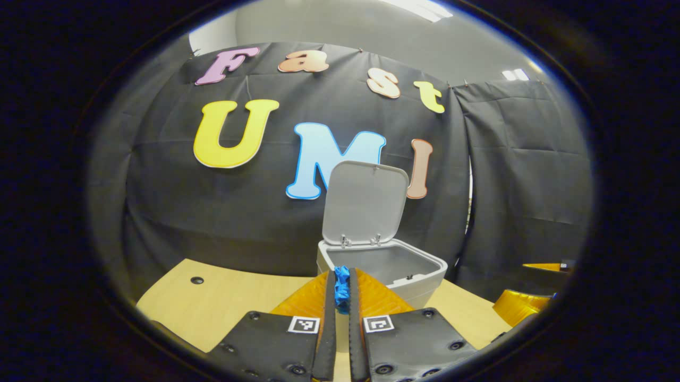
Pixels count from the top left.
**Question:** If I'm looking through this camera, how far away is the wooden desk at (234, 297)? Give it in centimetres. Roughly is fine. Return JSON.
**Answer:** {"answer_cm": 42}

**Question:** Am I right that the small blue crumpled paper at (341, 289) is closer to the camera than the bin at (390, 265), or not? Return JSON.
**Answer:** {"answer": true}

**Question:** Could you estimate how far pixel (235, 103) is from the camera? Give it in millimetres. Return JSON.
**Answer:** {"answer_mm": 570}

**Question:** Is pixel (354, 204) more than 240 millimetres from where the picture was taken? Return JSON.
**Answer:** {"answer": true}

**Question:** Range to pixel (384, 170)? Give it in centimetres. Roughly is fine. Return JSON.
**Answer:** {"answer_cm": 41}

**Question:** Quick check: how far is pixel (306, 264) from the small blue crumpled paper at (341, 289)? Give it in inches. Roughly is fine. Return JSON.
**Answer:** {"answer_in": 25}

